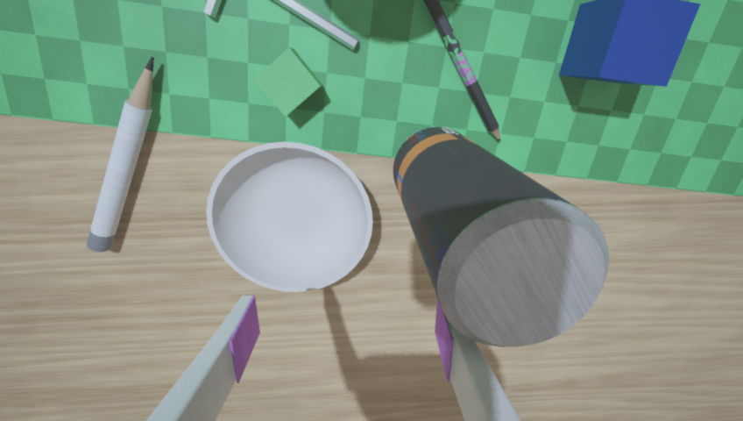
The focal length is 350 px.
shift to point the jaws at the cube at (628, 40)	14 cm to the right, 11 cm up
the can at (497, 241) horizontal side vs hand	right
the block at (287, 81) left-right relation to gripper	left
closer_to_gripper the bowl at (289, 217) or the pencil at (463, 66)	the bowl
fingertips to the marker at (122, 162)	16 cm
